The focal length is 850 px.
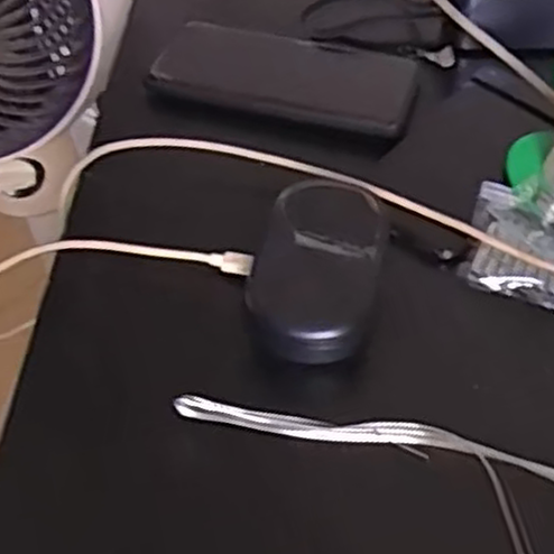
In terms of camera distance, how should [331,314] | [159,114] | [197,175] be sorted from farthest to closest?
[159,114] → [197,175] → [331,314]

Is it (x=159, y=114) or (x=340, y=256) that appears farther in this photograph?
(x=159, y=114)

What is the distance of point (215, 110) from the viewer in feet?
1.689

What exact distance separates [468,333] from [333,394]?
7.4cm

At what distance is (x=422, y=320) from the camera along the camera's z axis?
421 millimetres

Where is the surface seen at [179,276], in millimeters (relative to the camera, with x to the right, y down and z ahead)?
(-49, 0, 430)

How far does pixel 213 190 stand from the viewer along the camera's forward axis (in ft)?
1.592

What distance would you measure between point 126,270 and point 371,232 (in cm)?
12.5

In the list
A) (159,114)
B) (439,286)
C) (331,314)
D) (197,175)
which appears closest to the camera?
(331,314)

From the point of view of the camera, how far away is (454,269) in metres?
0.436

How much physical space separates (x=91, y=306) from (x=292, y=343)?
0.104 m

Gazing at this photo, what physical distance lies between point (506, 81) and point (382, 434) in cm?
26.5

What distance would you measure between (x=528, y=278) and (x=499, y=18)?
19.6 cm

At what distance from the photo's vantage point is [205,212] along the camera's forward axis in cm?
49.3

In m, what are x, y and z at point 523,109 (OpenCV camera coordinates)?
(0.151, -0.103, 0.517)

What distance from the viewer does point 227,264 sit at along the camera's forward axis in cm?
42.9

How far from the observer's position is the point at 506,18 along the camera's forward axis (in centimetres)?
53.0

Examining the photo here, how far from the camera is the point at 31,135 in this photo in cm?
63.4

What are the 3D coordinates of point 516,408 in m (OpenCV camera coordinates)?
(0.111, 0.061, 0.391)

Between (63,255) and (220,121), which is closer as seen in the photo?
(63,255)

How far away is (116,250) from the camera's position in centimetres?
43.6

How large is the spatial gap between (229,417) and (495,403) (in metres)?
0.123
